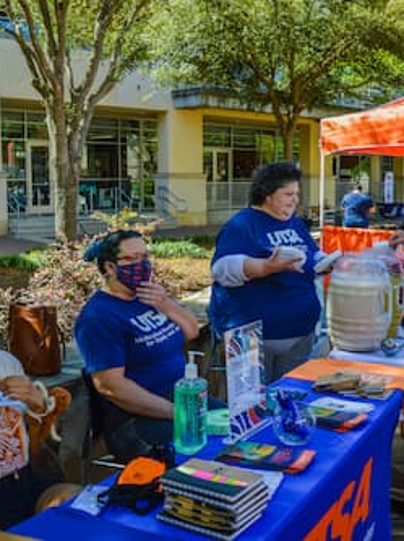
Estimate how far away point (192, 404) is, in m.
2.312
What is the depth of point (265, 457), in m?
2.193
